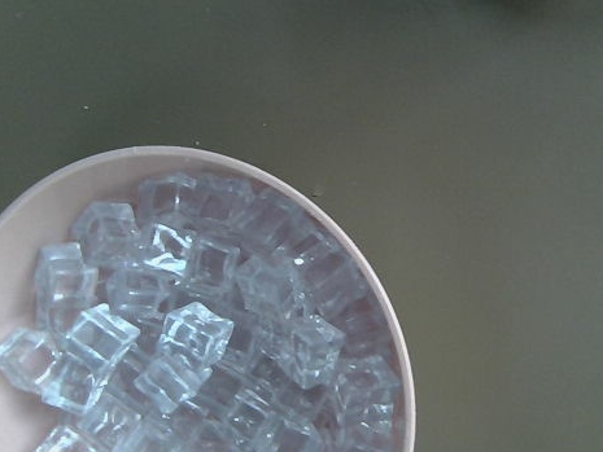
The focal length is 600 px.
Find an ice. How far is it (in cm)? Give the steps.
Pixel: (27, 354)
Edge pixels: (7, 377), (53, 338)
Size in the image = √((53 − 7)² + (377 − 338)²) = 60 px
Physical size ≈ 2.7 cm
Depth = focal length × physical size ÷ size in the image = 600 × 2.7 ÷ 60 = 27.0 cm
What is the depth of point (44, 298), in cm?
27.5
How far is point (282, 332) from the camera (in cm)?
26.7
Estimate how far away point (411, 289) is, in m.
0.318
